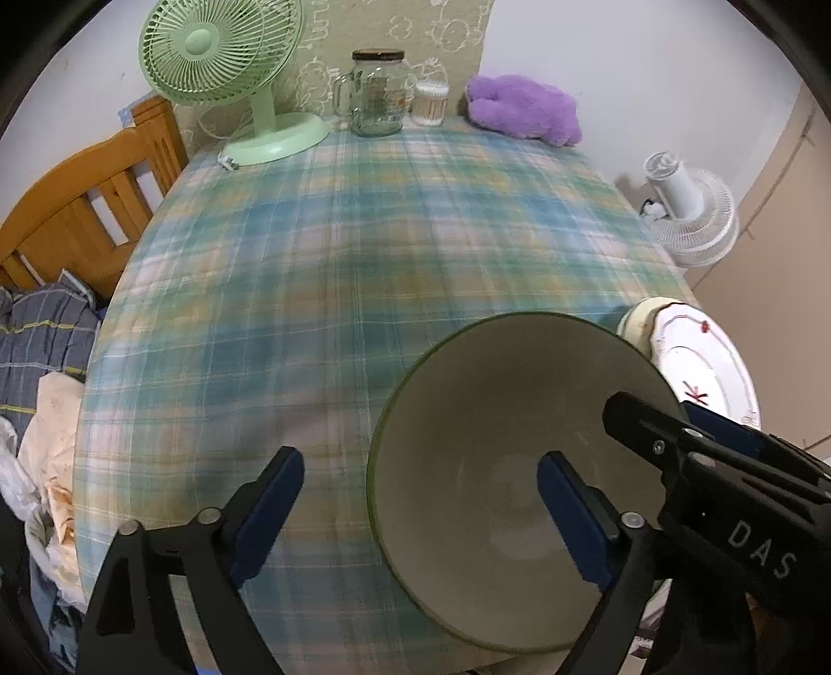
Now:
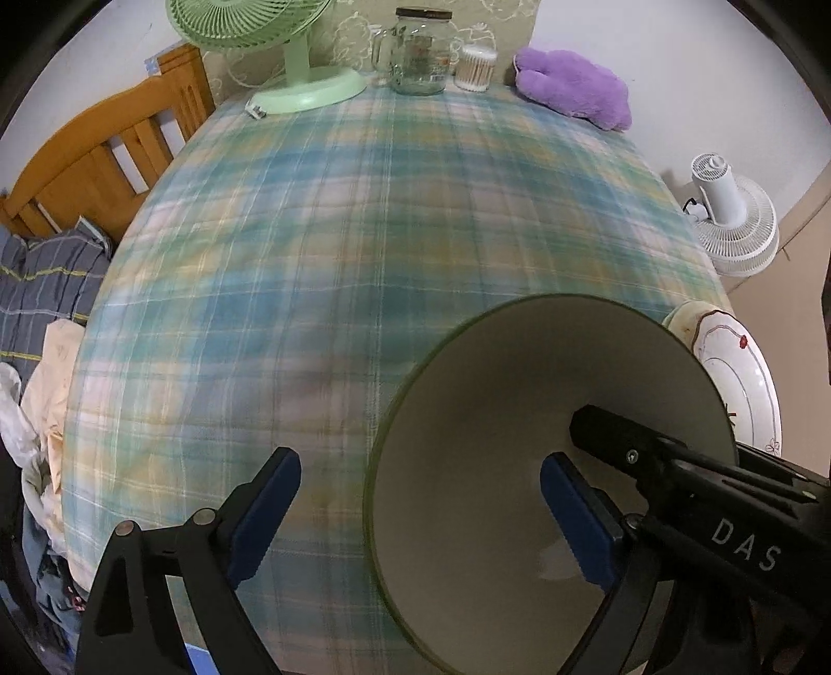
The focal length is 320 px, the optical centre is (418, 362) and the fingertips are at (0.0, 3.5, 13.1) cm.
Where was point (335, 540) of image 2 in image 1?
[345, 551]
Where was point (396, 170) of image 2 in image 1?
[364, 213]
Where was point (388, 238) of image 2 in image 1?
[362, 279]
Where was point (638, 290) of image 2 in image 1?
[597, 296]
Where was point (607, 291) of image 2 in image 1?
[567, 301]
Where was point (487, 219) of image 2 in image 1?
[451, 251]
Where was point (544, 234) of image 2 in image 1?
[503, 258]
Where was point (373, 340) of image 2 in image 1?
[359, 372]
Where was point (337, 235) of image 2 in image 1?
[316, 281]
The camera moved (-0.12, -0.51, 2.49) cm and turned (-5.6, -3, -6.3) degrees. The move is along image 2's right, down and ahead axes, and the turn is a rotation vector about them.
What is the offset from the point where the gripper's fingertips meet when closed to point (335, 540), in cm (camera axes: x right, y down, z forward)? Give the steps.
In image 1: (345, 551)
Lens distortion: too large to triangulate
Estimated depth ≈ 14.7 cm
Right of the camera ≈ -4.4 cm
Down from the camera ≈ 9.5 cm
From the fingertips = (right, down, depth) - fingertips = (-4.4, 9.5, 14.7) - (0.0, 3.5, 13.1) = (-4.4, 6.0, 1.6) cm
Between the fingers? no
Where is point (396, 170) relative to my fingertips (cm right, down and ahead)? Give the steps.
In image 1: (364, 213)
Lens distortion: too large to triangulate
Estimated depth ≈ 25.1 cm
Right of the camera ≈ -2.0 cm
Down from the camera ≈ -17.4 cm
From the fingertips = (right, down, depth) - fingertips = (-2.0, -17.4, 25.1) - (0.0, 3.5, 13.1) = (-2.0, -20.9, 12.0) cm
Between the fingers? no
